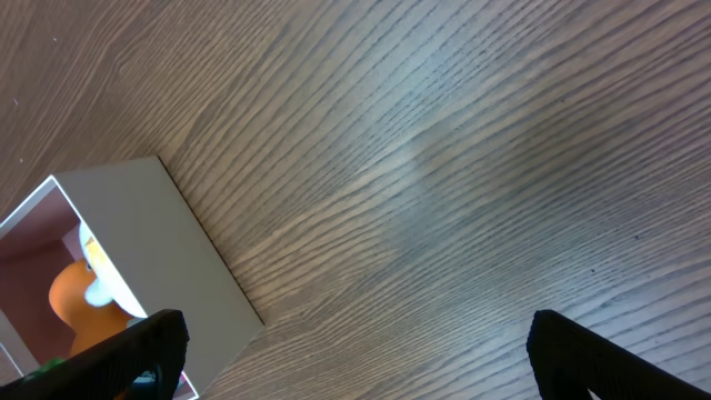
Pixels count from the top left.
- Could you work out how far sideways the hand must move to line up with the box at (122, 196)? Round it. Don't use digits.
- eighteen centimetres left
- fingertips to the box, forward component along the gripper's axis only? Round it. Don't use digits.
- eighteen centimetres
